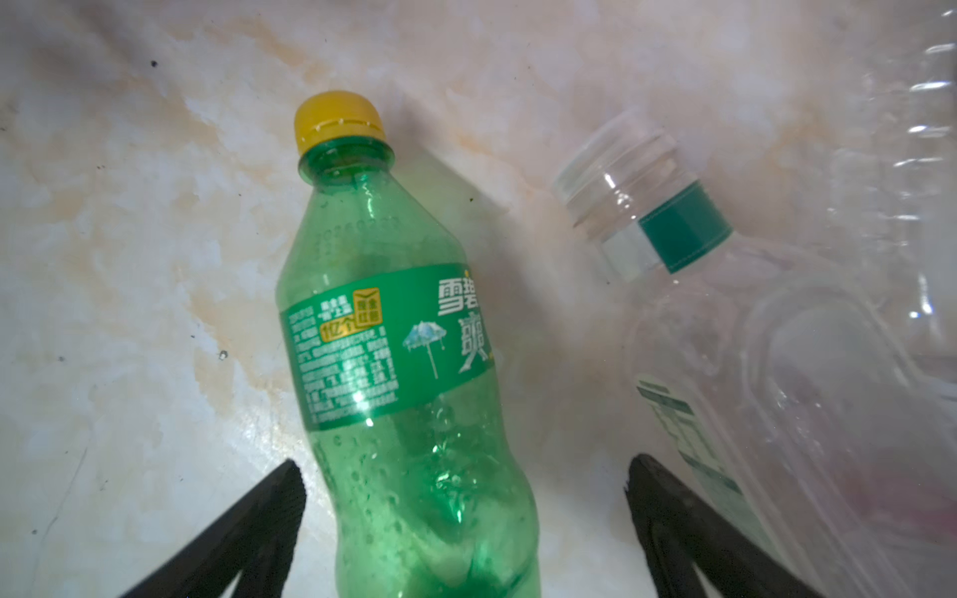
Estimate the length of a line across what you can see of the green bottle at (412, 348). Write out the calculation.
Physical size: about 5.4 cm
Opposite edges: (292, 374), (485, 333)
Apparent size = sqrt((485 - 292)^2 + (374 - 333)^2) = 197 px
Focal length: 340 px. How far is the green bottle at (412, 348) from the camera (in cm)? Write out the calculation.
Depth = focal length * physical size / apparent size = 340 * 5.4 / 197 = 9.3 cm
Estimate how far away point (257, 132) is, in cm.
15.1
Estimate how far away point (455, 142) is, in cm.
15.2
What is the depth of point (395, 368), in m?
0.084
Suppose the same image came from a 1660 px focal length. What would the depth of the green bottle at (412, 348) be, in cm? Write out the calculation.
Depth = focal length * physical size / apparent size = 1660 * 5.4 / 197 = 45.5 cm
